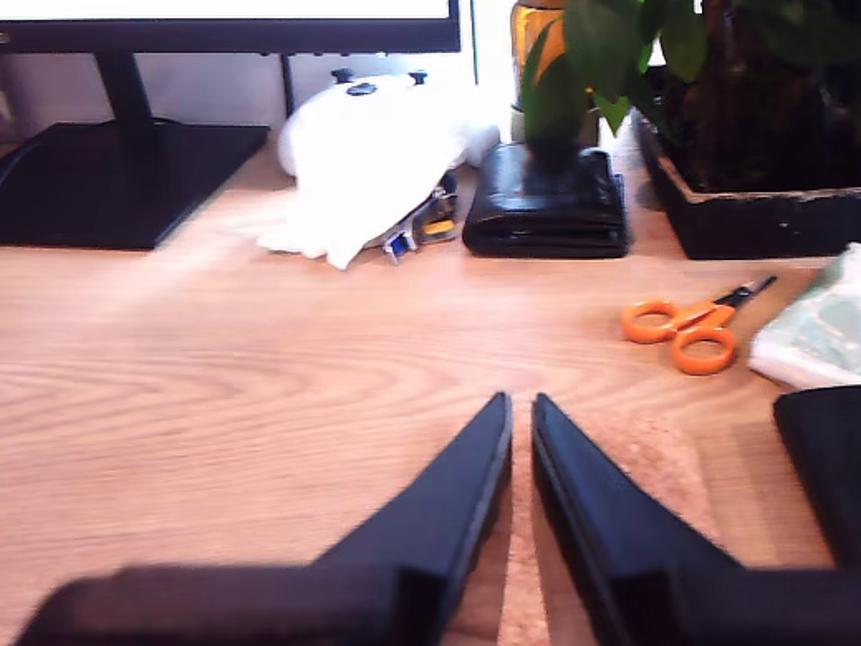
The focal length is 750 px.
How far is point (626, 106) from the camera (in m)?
0.48
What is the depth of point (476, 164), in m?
0.53
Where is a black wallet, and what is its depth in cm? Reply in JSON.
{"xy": [552, 204], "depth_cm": 43.5}
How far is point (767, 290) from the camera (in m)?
0.40
